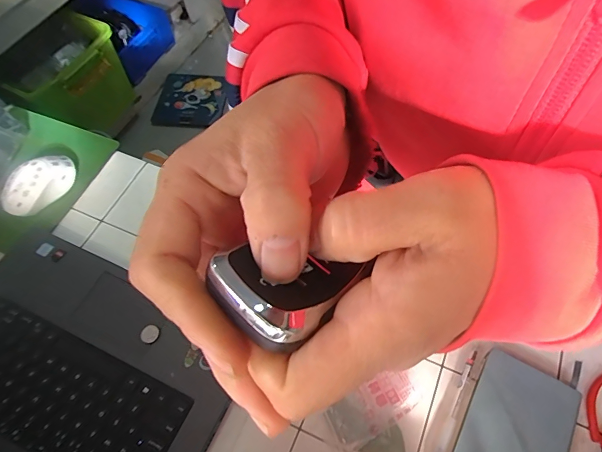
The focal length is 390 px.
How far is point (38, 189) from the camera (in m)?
0.513
